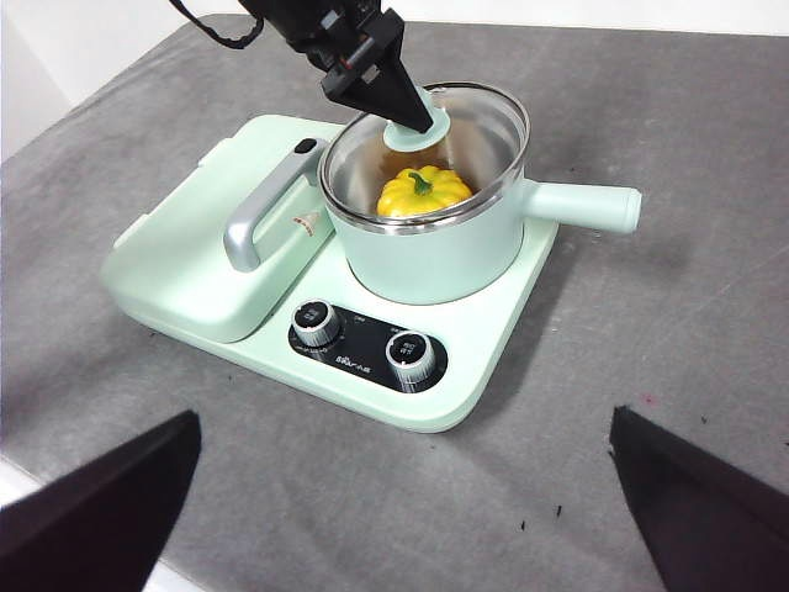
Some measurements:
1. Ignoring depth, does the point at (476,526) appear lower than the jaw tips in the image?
yes
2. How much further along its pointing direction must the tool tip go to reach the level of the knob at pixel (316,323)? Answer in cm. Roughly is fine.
about 28 cm
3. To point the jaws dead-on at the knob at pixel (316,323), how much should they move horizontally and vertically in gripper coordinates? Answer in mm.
left: 68 mm, then down: 102 mm
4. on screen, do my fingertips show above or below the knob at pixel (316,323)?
below
